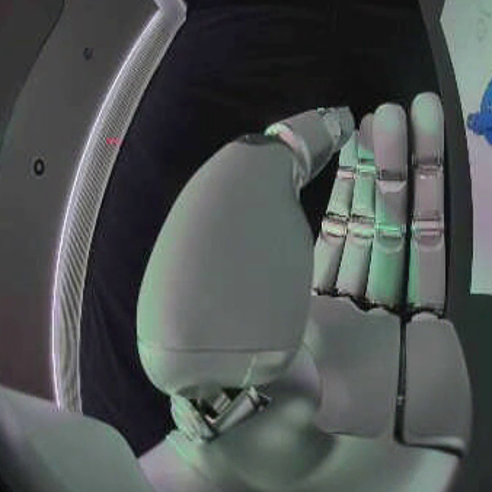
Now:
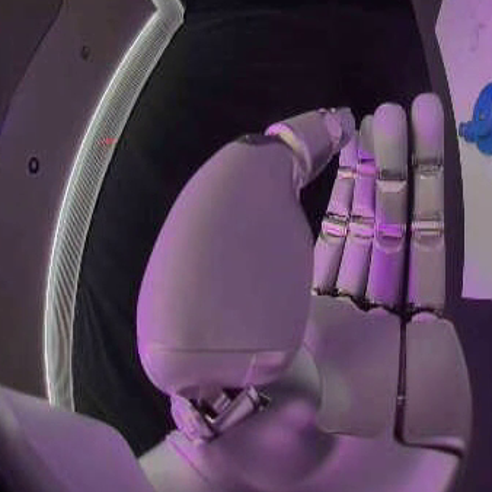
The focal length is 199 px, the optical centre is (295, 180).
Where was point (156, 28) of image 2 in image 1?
[158, 27]
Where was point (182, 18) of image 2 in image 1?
[184, 16]
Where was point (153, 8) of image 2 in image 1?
[155, 7]
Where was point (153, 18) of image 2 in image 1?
[155, 17]
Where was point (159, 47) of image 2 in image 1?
[161, 46]
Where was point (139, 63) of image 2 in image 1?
[141, 63]
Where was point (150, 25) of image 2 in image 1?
[153, 24]
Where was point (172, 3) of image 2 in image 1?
[174, 2]
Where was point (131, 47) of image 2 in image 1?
[134, 47]
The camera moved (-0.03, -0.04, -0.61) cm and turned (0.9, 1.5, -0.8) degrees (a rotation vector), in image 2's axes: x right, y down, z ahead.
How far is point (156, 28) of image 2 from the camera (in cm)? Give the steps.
In image 1: (158, 27)
Lens distortion: too large to triangulate
Depth ~ 104.1 cm
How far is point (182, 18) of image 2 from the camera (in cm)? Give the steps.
In image 1: (184, 16)
Lens distortion: too large to triangulate
Depth ~ 117.2 cm
